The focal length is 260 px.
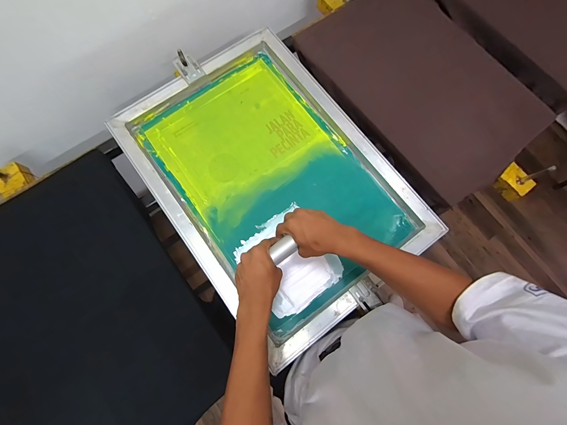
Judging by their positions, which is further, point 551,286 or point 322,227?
point 551,286

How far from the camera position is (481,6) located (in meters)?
1.136

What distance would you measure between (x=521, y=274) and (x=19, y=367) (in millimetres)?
2119

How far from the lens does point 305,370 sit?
48.1cm

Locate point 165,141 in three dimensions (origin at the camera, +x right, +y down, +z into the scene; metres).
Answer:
(-0.283, -0.171, 0.621)

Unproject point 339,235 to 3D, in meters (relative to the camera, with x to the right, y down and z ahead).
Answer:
(0.088, 0.035, 0.399)

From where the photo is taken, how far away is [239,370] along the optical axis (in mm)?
333

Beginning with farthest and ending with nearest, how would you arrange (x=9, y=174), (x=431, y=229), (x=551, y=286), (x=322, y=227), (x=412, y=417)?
(x=551, y=286)
(x=9, y=174)
(x=431, y=229)
(x=322, y=227)
(x=412, y=417)

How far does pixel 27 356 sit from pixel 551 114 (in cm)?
135.1

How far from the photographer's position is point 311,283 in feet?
1.785

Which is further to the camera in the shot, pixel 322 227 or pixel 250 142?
pixel 250 142

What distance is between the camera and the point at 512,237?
1503 mm

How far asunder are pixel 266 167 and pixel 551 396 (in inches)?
21.32

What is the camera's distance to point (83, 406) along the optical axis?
44.7 cm

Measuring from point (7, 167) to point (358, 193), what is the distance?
0.824 metres

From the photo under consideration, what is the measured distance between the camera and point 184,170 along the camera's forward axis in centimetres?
60.4

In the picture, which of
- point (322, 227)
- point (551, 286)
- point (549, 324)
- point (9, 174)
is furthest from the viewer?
point (551, 286)

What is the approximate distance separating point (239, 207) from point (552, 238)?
193.8 centimetres

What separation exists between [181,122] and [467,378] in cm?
68.4

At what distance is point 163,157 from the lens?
2.001ft

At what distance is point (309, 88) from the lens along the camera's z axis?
0.627 metres

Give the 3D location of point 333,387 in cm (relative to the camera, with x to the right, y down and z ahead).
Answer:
(6.4, 22.6, 32.6)

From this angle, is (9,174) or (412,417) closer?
(412,417)
